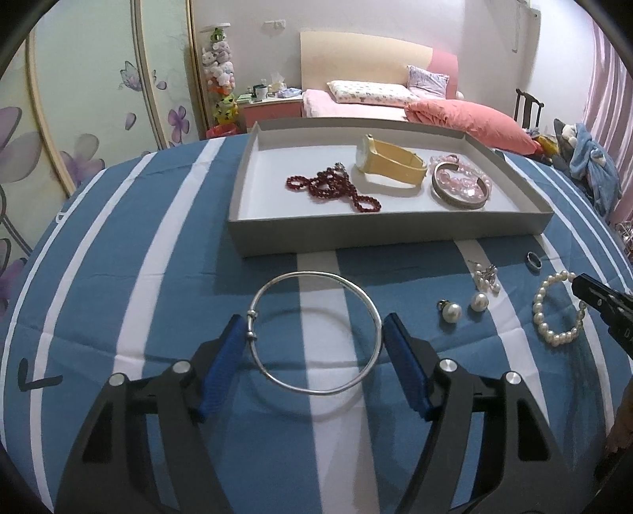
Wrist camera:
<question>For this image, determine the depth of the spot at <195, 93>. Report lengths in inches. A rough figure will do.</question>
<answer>59 inches</answer>
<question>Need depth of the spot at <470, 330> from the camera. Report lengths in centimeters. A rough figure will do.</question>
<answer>13 centimeters</answer>
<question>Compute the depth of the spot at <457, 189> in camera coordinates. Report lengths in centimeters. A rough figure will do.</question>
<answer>23 centimeters</answer>
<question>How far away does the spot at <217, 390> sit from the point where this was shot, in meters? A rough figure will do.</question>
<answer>0.07 meters</answer>
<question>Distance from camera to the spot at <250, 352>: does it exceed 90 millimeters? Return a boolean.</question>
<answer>true</answer>
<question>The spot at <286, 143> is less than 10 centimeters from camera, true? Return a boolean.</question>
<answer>false</answer>
